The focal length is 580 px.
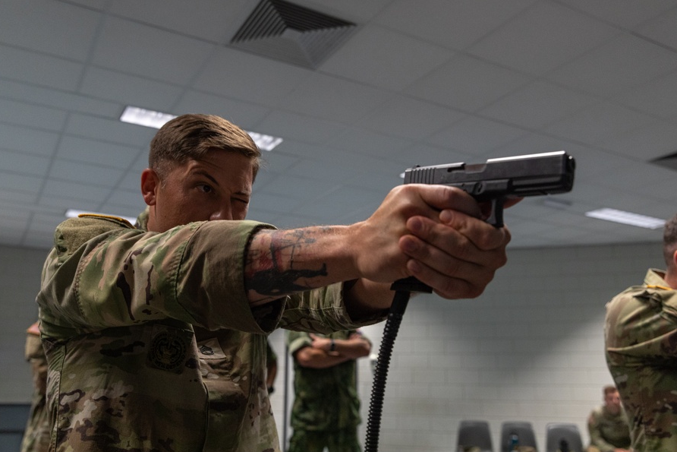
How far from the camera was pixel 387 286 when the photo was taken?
96 cm

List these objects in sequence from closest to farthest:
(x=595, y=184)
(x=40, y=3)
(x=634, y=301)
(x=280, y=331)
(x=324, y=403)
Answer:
(x=634, y=301)
(x=40, y=3)
(x=324, y=403)
(x=595, y=184)
(x=280, y=331)

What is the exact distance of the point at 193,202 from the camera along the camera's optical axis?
110 centimetres

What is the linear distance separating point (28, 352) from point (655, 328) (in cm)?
341

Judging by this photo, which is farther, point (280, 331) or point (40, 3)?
point (280, 331)

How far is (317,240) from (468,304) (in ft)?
27.0

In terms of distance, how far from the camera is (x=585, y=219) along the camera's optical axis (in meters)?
7.17

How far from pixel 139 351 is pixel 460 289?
1.89 feet

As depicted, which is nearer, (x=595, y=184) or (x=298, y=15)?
(x=298, y=15)

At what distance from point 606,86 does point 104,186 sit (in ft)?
15.9

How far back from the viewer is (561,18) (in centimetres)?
312

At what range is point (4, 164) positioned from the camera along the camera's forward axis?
5500 millimetres

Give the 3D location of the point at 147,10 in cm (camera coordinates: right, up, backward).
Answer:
(-101, 114, -305)

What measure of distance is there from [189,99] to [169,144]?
3.20m

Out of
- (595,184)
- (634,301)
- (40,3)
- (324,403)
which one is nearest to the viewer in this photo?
(634,301)

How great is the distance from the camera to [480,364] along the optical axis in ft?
27.5

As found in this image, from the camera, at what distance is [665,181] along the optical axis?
586cm

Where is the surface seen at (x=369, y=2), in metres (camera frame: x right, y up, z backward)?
(0.16, 1.15, -2.99)

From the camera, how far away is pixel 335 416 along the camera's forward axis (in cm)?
390

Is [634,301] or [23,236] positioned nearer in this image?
[634,301]

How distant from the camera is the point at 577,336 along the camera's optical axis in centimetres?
808

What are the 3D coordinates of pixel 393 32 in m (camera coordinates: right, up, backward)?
(0.31, 1.09, -3.26)

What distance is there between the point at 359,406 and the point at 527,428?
3.83 meters
